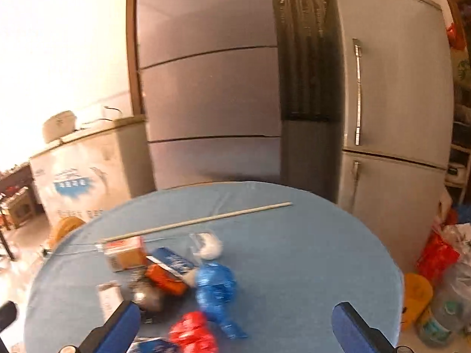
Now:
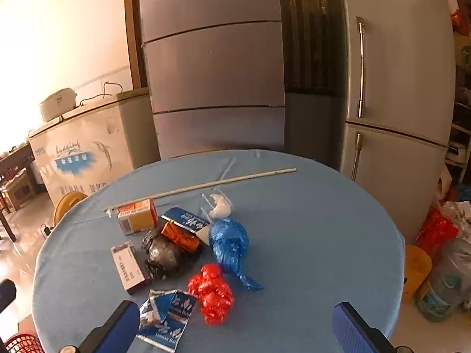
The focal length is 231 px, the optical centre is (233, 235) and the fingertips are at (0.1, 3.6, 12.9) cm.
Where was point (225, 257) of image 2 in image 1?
[210, 305]
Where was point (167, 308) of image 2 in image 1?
out of view
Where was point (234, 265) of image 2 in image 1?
[218, 314]
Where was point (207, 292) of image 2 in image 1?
[190, 342]
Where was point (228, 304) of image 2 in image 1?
out of view
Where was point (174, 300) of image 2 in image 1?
[157, 347]
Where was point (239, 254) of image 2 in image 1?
[225, 301]
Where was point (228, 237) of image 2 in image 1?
[213, 284]
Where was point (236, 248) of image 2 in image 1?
[221, 296]
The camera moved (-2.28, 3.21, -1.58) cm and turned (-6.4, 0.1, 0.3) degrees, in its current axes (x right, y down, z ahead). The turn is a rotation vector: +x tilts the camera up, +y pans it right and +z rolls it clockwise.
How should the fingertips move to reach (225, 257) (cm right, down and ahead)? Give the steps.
In image 1: (210, 305)
Lens distortion: too large to triangulate
Depth ~ 35.1 cm
Right of the camera = (x - centre x) * depth / focal length = (225 - 233) * 35.1 / 231 = -1.2 cm
Down from the camera = (y - centre y) * depth / focal length = (257 - 235) * 35.1 / 231 = 3.3 cm
Offset = (right, down, depth) - fingertips = (-1.2, 3.3, 35.1) - (0.1, 3.6, 12.9) = (-1.3, -0.3, 22.2) cm
Between the fingers? no
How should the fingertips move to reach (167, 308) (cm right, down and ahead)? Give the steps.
In image 1: out of view, so can't triangulate
Depth ~ 31.8 cm
Right of the camera ~ -9.7 cm
Down from the camera ~ 10.7 cm
Offset = (right, down, depth) - fingertips = (-9.7, 10.7, 31.8) - (0.1, 3.6, 12.9) = (-9.8, 7.1, 18.9) cm
Between the fingers? no
